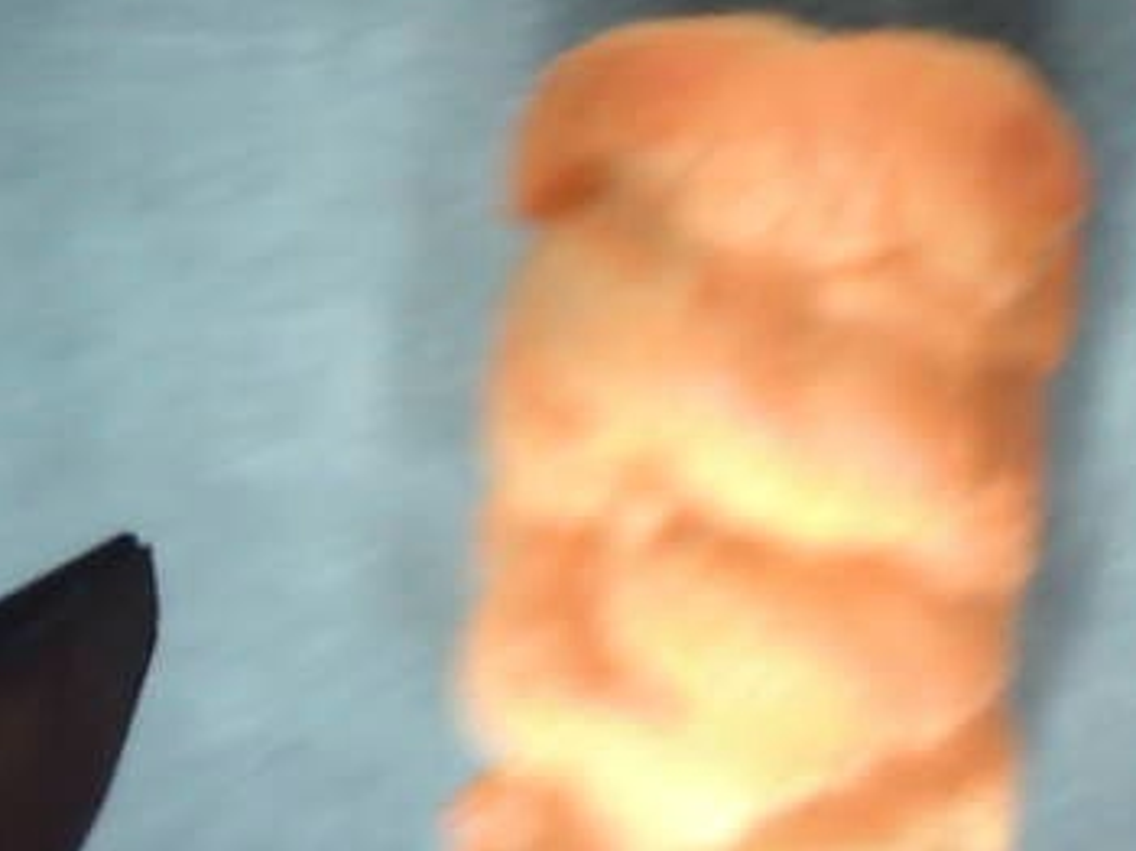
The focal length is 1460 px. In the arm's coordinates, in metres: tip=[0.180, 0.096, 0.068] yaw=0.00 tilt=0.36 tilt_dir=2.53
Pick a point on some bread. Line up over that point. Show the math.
Bread: pixel (787, 326)
Spot straight below the gripper: (741, 521)
Error right in the picture ~ 0.004 m
Error up in the picture ~ 0.018 m
Picture right, in the arm's axes = (cos(yaw), sin(yaw)) = (cos(0.00), sin(0.00)) = (1.000, 0.000)
Picture up, in the arm's axes = (-sin(yaw), cos(yaw)) = (0.000, 1.000)
Move = error right * picture right + error up * picture up = 0.004 * (1.000, 0.000) + 0.018 * (0.000, 1.000) = (0.004, 0.018) m
New position = tip + move = (0.180, 0.096) + (0.004, 0.018) = (0.184, 0.114) m
Length of the move = sqrt(0.004**2 + 0.018**2) = 0.018 m
Lined up already (within 0.02 m)? 0.018 < 0.02, so yes
